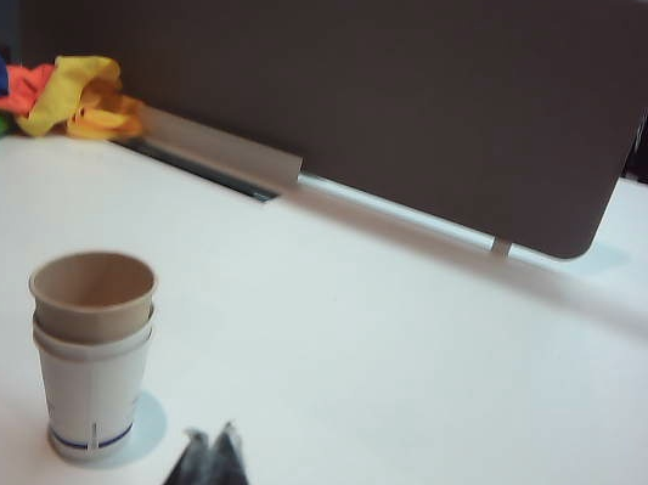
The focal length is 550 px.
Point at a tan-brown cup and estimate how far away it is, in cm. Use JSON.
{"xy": [93, 295], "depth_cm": 38.0}
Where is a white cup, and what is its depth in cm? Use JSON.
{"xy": [93, 381], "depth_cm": 33.3}
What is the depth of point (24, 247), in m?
0.613
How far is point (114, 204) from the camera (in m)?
0.753
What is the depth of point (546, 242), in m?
0.746
